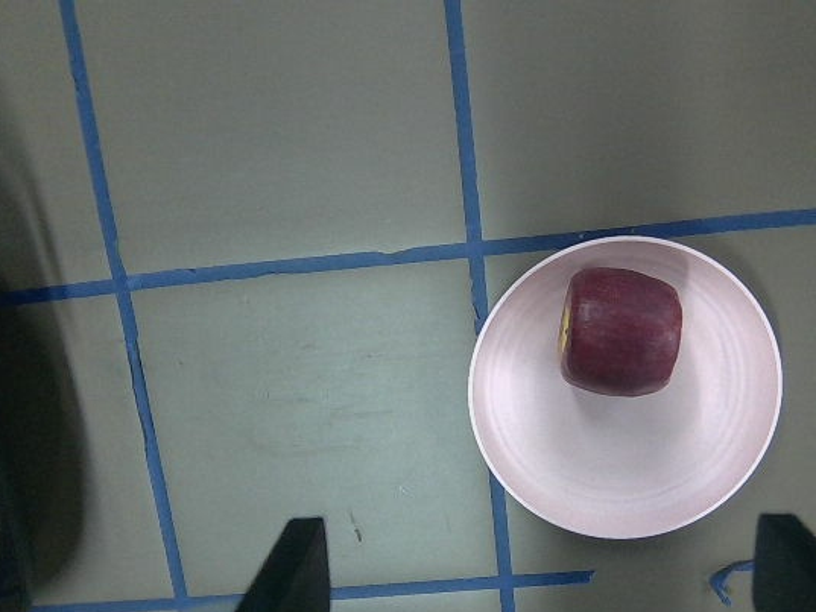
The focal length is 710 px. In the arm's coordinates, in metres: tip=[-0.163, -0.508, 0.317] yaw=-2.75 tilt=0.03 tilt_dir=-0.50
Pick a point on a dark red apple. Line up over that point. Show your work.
Dark red apple: pixel (622, 315)
Going straight down, the gripper lands at: (525, 335)
Error right in the image: about 0.052 m
Error up in the image: about 0.021 m
Image right, in the arm's axes = (cos(yaw), sin(yaw)) = (cos(-2.75), sin(-2.75)) = (-0.924, -0.382)
Image up, in the arm's axes = (-sin(yaw), cos(yaw)) = (0.382, -0.924)
Move = error right * image right + error up * image up = 0.052 * (-0.924, -0.382) + 0.021 * (0.382, -0.924) = (-0.040, -0.039) m
Goal = tip + move = (-0.163, -0.508) + (-0.040, -0.039) = (-0.203, -0.547) m
Distance to move = sqrt((-0.040)^2 + (-0.039)^2) = 0.056 m
Lined up before the move (within 0.02 m)? 0.056 >= 0.02, so no
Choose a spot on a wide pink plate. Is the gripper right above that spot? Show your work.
Wide pink plate: pixel (599, 463)
Going straight down, the gripper lands at: (525, 335)
Error right in the image: about 0.049 m
Error up in the image: about -0.088 m
Image right, in the arm's axes = (cos(yaw), sin(yaw)) = (cos(-2.75), sin(-2.75)) = (-0.924, -0.382)
Image up, in the arm's axes = (-sin(yaw), cos(yaw)) = (0.382, -0.924)
Move = error right * image right + error up * image up = 0.049 * (-0.924, -0.382) + (-0.088) * (0.382, -0.924) = (-0.079, 0.063) m
Goal = tip + move = (-0.163, -0.508) + (-0.079, 0.063) = (-0.242, -0.445) m
Distance to move = sqrt((-0.079)^2 + 0.063^2) = 0.101 m
Lined up (within 0.02 m)? 0.101 >= 0.02, so no
